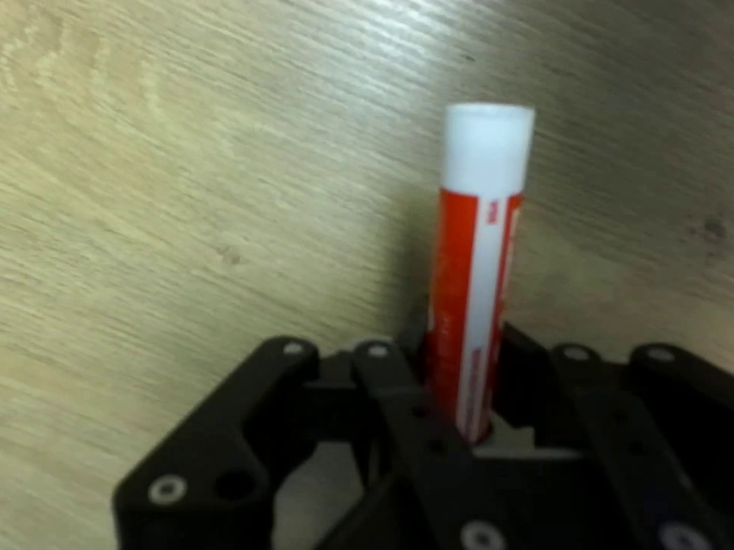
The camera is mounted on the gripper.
> From the spot at pixel <420, 119>, how far is the spot at pixel <21, 328>? (Unit: centimetres)
approx. 18.1 centimeters
> Check whether the distance from the camera to the spot at pixel <397, 371> is below 16 centimeters. Yes or no?
yes
> Say the depth of the spot at pixel <427, 54>. (Unit: centimetres)
approx. 20.3 centimeters
> Work out how far the spot at pixel <320, 163> is from the camera's viewpoint. (Unit: centimetres)
approx. 21.1 centimeters
> How far is the spot at pixel <524, 266> from where the picture was taken? (Unit: centimetres)
approx. 21.8 centimeters
> What's the 3D distance the spot at pixel <524, 266> to the spot at pixel <427, 54>? (Unit: centimetres)
approx. 8.6 centimeters
> how far between the spot at pixel <487, 77> and the spot at pixel <320, 163>
(Unit: centimetres)
approx. 6.7 centimeters
